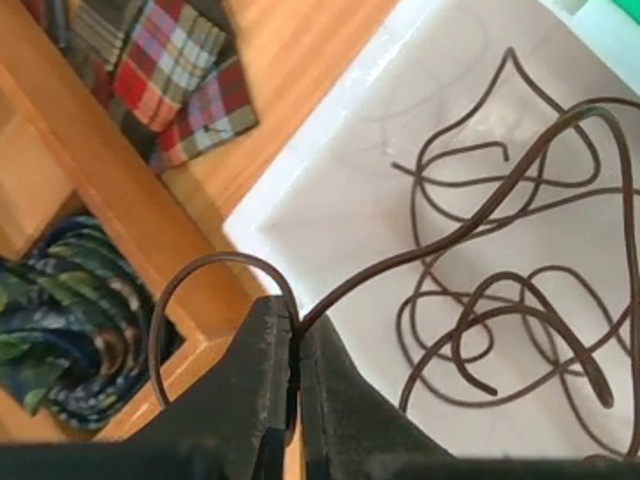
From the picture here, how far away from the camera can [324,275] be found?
0.231 metres

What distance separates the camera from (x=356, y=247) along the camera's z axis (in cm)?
24.4

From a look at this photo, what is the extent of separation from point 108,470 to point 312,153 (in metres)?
0.185

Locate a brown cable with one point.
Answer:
[456,224]

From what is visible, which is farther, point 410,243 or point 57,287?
point 57,287

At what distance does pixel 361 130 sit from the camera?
21.8 centimetres

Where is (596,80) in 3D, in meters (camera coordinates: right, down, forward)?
(0.087, -0.050, 0.240)

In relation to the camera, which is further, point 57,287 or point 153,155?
point 153,155

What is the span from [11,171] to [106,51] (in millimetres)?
87

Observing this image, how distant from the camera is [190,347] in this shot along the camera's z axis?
0.948 feet

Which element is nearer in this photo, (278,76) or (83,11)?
(278,76)

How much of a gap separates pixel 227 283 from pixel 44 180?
12.2 cm

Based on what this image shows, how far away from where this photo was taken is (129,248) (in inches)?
11.81

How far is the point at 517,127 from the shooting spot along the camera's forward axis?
9.92 inches

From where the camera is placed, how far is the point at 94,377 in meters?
0.299

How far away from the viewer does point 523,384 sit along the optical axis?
25.2 cm

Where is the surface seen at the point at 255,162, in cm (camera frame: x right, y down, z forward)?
(-2.8, -3.3, 32.6)

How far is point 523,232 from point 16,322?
7.77 inches

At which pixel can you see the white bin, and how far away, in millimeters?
(333,206), 239 millimeters
